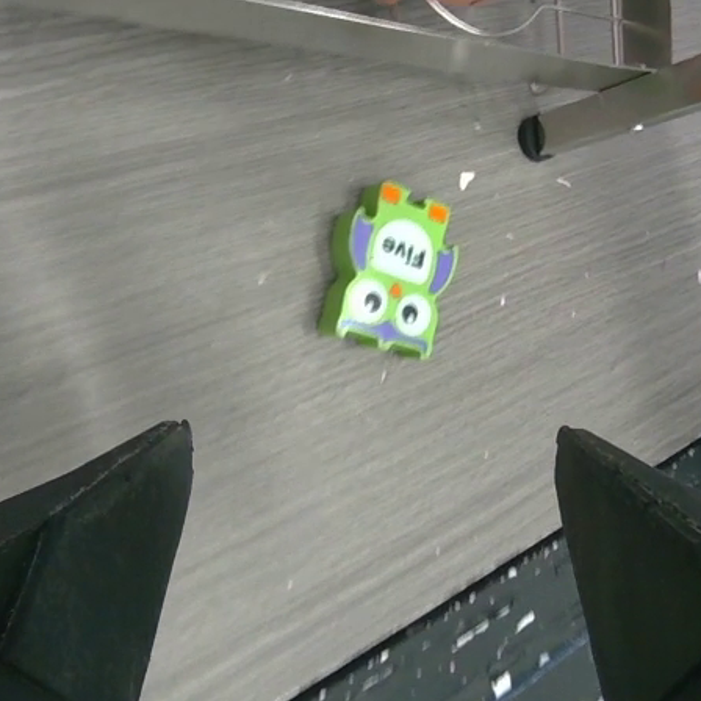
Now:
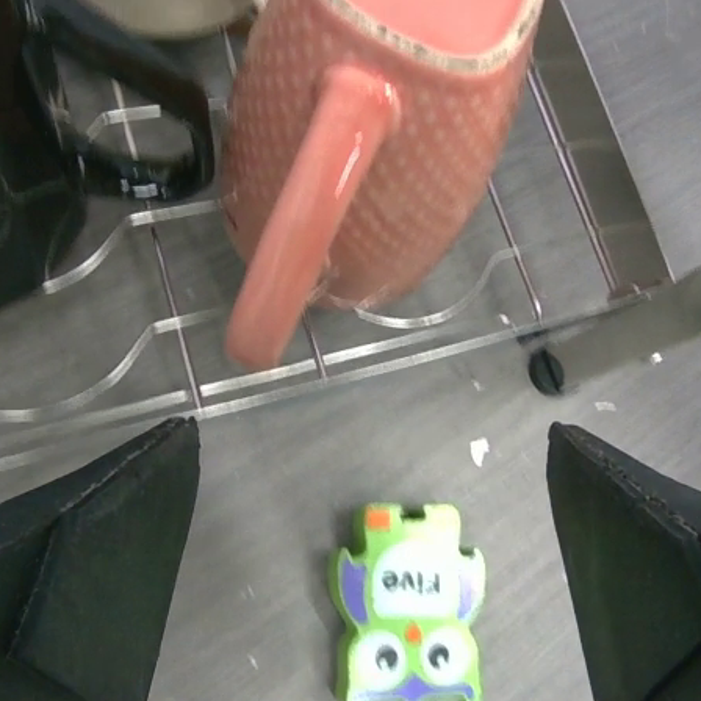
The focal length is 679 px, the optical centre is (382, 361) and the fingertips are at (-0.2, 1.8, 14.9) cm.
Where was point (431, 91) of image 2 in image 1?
out of view
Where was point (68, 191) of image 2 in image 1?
out of view
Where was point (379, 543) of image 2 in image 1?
[387, 212]
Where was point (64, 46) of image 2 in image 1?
out of view
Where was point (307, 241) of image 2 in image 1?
out of view
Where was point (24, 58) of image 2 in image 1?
out of view
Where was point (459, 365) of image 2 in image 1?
[469, 106]
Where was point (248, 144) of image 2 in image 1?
out of view
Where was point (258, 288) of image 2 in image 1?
out of view
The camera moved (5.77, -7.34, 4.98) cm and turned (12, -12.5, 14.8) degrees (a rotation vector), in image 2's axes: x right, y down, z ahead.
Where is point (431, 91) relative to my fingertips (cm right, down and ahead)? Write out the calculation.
In image 1: out of view, so can't triangulate
Depth by eye ≈ 14.0 cm
Right of the camera = (x - centre x) * depth / focal length = (431 - 382) * 14.0 / 679 = 1.0 cm
Down from the camera = (y - centre y) * depth / focal length = (91 - 361) * 14.0 / 679 = -5.6 cm
Offset = (right, down, depth) - fingertips = (1.0, -5.6, 14.0) - (-0.2, 1.8, 14.9) = (1.2, -7.4, -0.9) cm
Would closing now pinch that exact spot? no
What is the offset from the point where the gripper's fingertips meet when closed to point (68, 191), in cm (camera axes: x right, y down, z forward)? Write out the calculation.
In image 1: out of view, so can't triangulate
Depth by eye ≈ 18.7 cm
Right of the camera ≈ -8.8 cm
Down from the camera ≈ -4.7 cm
Offset = (right, down, depth) - fingertips = (-8.8, -4.7, 18.7) - (-0.2, 1.8, 14.9) = (-8.6, -6.5, 3.8) cm
Would closing now pinch that exact spot? no
